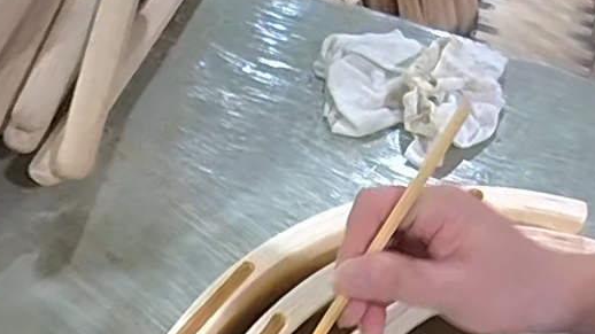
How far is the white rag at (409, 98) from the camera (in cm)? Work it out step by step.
Endpoints: (314, 68), (505, 68)
Real size ≈ 22.4 cm
Size in the image = 505 − 314 = 191 px
Focal length ≈ 640 px
Distance from the camera = focal length × real size / size in the image = 640 × 22.4 / 191 = 75.1 cm
